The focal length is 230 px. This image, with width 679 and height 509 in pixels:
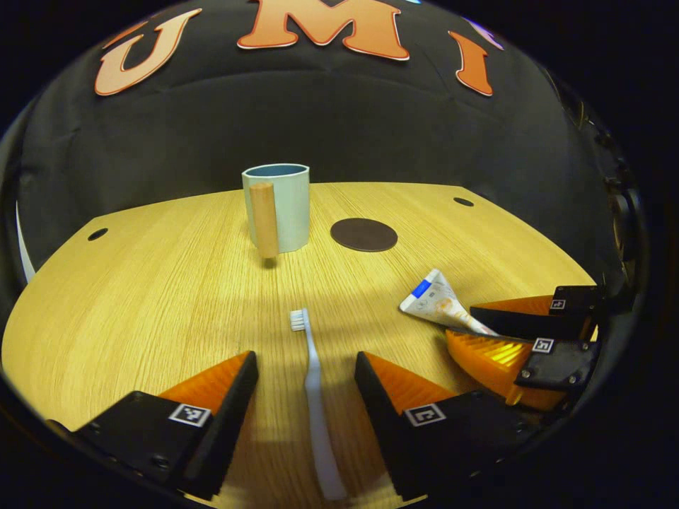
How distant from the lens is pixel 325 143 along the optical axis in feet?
1.502

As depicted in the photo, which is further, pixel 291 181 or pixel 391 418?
pixel 291 181

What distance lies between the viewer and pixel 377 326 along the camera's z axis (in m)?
0.198

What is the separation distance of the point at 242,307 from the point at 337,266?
0.401ft

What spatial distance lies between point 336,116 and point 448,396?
53.9 centimetres

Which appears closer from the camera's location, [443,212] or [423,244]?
[423,244]

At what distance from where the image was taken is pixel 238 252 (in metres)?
0.282

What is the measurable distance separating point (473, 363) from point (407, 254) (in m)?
0.196

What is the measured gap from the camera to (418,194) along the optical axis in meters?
0.519

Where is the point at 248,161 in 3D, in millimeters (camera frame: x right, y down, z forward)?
(-197, -244, 444)

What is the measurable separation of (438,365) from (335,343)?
0.095 m

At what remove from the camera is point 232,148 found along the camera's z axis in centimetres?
40.8

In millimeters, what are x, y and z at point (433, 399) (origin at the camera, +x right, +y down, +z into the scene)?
(49, 76, 80)

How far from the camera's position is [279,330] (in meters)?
0.185

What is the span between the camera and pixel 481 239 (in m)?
0.362

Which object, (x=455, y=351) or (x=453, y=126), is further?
(x=453, y=126)

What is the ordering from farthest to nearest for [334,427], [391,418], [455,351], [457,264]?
[457,264], [455,351], [334,427], [391,418]

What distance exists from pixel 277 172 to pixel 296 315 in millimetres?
216

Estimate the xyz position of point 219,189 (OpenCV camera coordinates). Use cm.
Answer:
(-28.4, -18.3, 47.3)

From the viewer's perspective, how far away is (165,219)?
0.359 metres

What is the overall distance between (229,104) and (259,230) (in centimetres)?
37.1

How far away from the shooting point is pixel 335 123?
0.426 meters

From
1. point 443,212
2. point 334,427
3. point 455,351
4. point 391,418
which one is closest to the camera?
point 391,418
